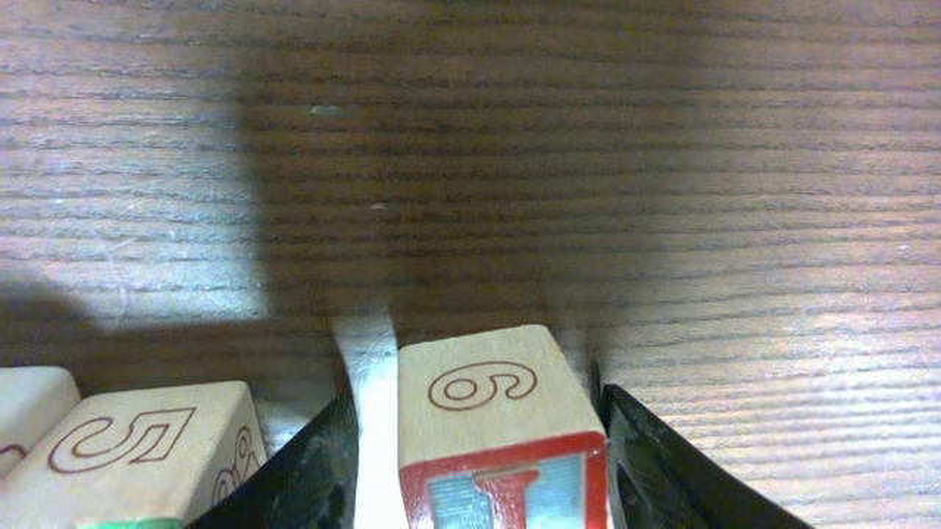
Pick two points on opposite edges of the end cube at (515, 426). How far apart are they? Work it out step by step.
Physical span ≈ 3.1 cm
Opposite edges: (399, 426), (603, 426)
Apparent span = 603 − 399 = 204 px
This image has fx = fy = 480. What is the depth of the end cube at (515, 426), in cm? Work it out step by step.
Depth = focal length × physical span ÷ apparent span = 480 × 3.1 ÷ 204 = 7.3 cm
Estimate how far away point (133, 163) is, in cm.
7.4
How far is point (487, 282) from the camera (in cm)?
8.9
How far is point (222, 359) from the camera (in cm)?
8.8
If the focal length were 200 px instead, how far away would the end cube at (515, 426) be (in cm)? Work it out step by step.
Depth = focal length × physical span ÷ apparent span = 200 × 3.1 ÷ 204 = 3.0 cm
